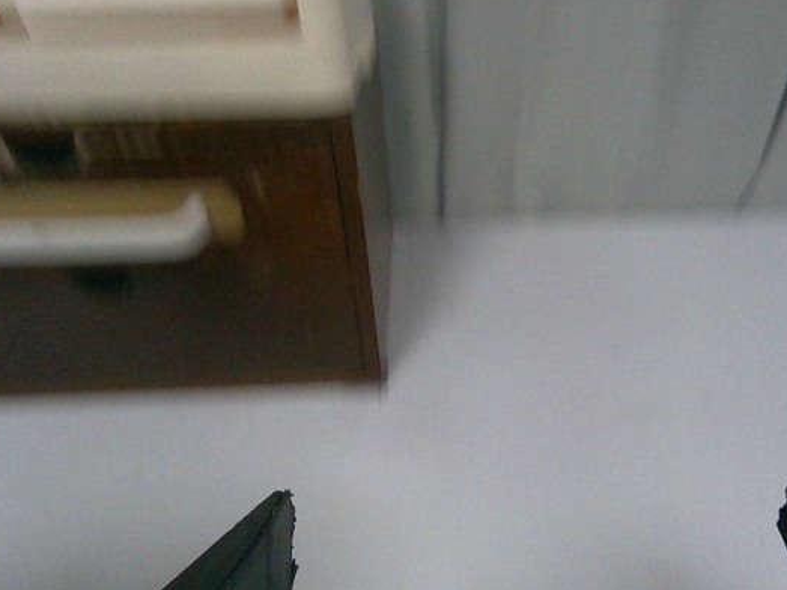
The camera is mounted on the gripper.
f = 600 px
hmm, the handle near (88, 225)... left of my hand or right?
left
After going 20 inches forward, am I still short of the handle near (88, 225)? Write 1 for yes and 0 for no.
0
